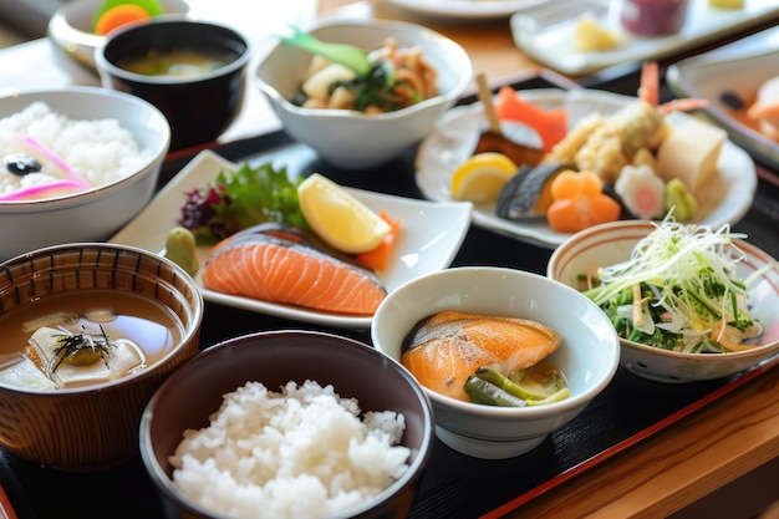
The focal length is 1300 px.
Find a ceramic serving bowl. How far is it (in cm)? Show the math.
Location: (513, 301)
Opposite edges: (381, 304), (605, 386)
Apparent size = sqrt((605 - 381)**2 + (386 - 304)**2) = 239 px
Physical size ~ 11.9 cm
Distance from the camera = focal length * physical size / apparent size = 1300 * 11.9 / 239 = 64.7 cm
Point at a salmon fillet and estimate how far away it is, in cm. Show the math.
Location: (290, 274)
Opposite edges: (209, 257), (386, 294)
Apparent size = sqrt((386 - 209)**2 + (294 - 257)**2) = 181 px
Physical size ~ 9.8 cm
Distance from the camera = focal length * physical size / apparent size = 1300 * 9.8 / 181 = 70.4 cm
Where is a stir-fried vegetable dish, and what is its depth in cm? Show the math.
Location: (680, 291)
Opposite edges: (590, 280), (747, 303)
Apparent size = sqrt((747 - 590)**2 + (303 - 280)**2) = 159 px
Physical size ~ 8.4 cm
Distance from the camera = focal length * physical size / apparent size = 1300 * 8.4 / 159 = 68.7 cm
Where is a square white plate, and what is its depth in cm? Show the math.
Location: (406, 263)
Opposite edges: (120, 230), (458, 248)
Apparent size = sqrt((458 - 120)**2 + (248 - 230)**2) = 338 px
Physical size ~ 20.1 cm
Distance from the camera = focal length * physical size / apparent size = 1300 * 20.1 / 338 = 77.3 cm
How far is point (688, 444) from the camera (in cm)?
65.0
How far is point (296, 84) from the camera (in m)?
0.93
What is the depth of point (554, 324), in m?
0.67
